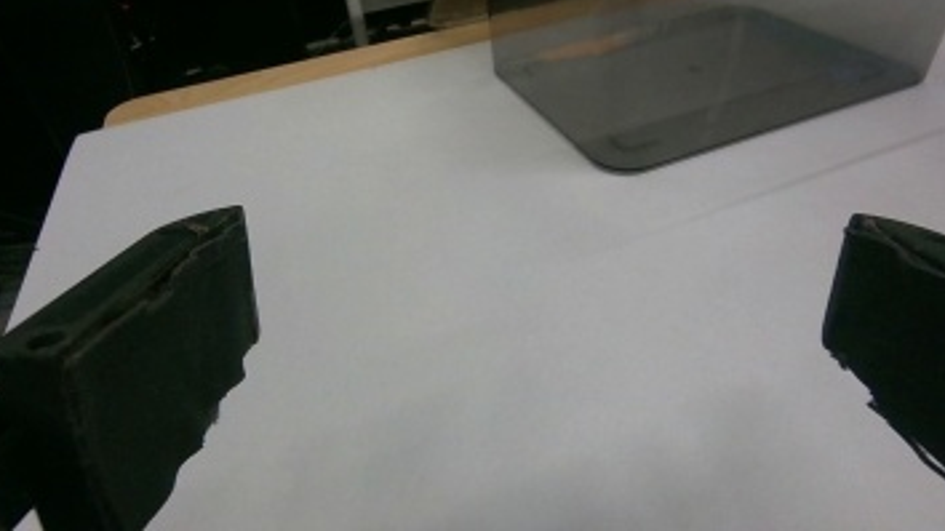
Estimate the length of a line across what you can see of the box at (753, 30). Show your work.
Actual size ~ 25.4 cm
Opposite edges: (492, 30), (943, 30)
Size in the image = 943 - 492 = 451 px
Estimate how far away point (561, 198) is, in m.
0.281
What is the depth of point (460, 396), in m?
0.198
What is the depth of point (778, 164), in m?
0.289
